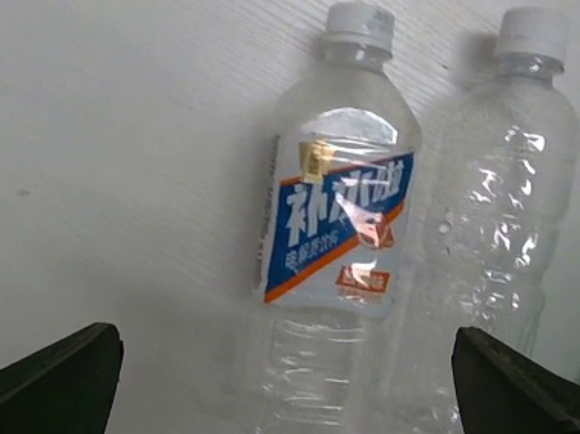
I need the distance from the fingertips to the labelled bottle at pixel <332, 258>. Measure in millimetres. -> 100 millimetres
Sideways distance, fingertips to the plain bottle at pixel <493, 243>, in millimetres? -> 103 millimetres to the right
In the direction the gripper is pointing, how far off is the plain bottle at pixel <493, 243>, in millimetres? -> 130 millimetres
